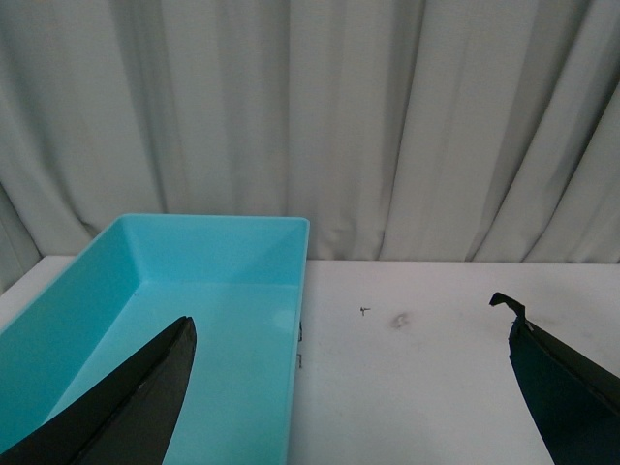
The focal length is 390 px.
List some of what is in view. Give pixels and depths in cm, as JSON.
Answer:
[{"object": "teal bin", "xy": [212, 292], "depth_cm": 50.7}]

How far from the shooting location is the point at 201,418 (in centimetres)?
35.3

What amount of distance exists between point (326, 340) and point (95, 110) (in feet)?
1.22

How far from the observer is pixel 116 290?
1.546ft

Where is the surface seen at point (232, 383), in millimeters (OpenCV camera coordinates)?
(-76, 144, 384)

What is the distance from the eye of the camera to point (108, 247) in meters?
0.46

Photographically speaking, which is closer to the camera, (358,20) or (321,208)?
(358,20)

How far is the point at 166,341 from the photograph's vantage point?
0.282ft

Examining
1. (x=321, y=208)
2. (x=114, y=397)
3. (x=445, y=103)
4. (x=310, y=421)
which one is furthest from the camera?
(x=321, y=208)

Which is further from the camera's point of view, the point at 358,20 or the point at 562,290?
the point at 562,290

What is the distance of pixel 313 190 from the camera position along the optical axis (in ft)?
1.64

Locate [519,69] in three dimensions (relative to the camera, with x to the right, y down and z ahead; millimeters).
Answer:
(222, -179, 406)

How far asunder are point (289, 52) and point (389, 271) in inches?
12.58

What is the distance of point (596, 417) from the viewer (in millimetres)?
73

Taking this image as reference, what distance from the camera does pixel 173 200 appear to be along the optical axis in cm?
51.5

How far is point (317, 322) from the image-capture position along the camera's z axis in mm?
470

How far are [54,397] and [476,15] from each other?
54.5 centimetres

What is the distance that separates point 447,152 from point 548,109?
116 millimetres
